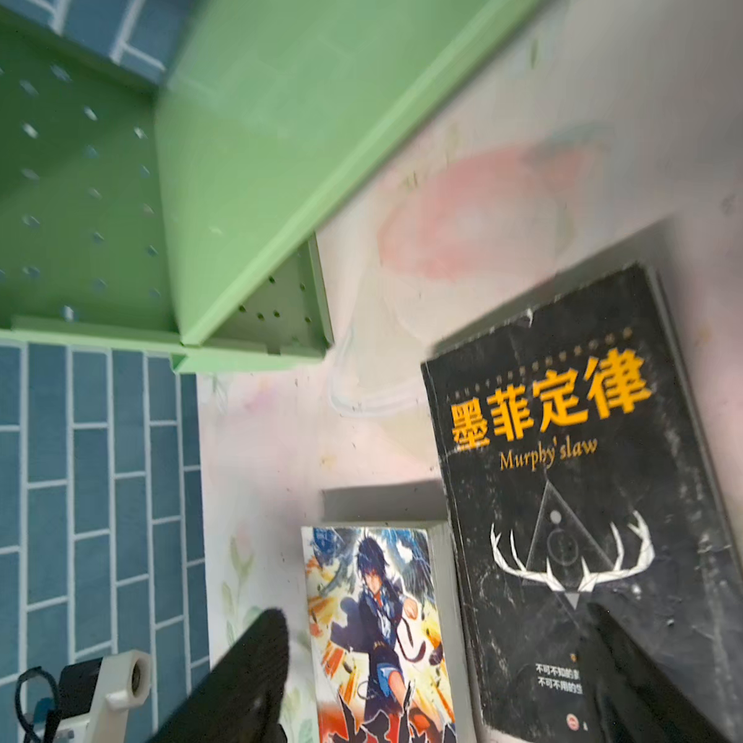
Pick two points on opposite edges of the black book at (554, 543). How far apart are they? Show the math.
Actual span ≈ 14.9 cm
Endpoints: (459, 570), (720, 499)
Span in pixels = √((720 − 459)² + (570 − 499)²) = 270 px
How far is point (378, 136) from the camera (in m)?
0.15
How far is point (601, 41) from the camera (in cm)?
22.4
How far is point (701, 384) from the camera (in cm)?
19.2
